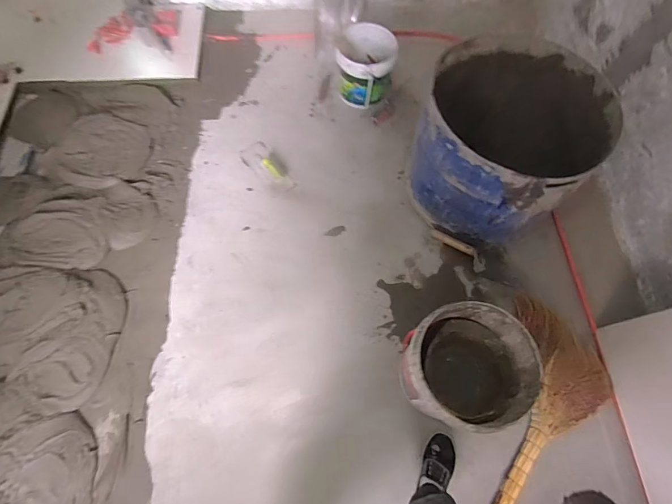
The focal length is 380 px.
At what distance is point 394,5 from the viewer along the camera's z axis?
178.1 cm

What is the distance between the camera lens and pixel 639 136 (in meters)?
1.256

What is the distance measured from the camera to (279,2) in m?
1.723

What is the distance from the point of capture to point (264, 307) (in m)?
1.303

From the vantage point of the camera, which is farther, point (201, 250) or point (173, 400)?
point (201, 250)

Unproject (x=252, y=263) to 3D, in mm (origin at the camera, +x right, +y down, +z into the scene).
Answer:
(-301, 40, 1373)

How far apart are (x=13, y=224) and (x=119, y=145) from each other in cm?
45.9

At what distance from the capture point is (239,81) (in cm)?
164.1

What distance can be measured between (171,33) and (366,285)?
136.9 cm

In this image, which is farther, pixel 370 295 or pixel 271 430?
pixel 370 295

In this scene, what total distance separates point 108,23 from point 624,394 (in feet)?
8.120

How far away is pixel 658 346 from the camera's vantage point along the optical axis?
3.765ft

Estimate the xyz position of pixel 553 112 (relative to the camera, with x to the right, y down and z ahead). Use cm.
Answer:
(69.9, -44.9, 121.9)

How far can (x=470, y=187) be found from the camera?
112.5cm

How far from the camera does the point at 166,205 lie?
1.430m

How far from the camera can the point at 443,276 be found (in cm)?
136.5

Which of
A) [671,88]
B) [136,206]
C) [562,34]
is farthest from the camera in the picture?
[562,34]

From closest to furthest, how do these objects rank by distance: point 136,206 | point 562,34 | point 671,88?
1. point 671,88
2. point 136,206
3. point 562,34

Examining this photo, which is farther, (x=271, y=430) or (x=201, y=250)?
(x=201, y=250)

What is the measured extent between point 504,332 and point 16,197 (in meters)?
1.727

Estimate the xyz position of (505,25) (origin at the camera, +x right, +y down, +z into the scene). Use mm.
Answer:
(814, -1090, 1825)

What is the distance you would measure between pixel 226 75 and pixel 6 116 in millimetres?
865

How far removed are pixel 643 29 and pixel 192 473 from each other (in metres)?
1.936
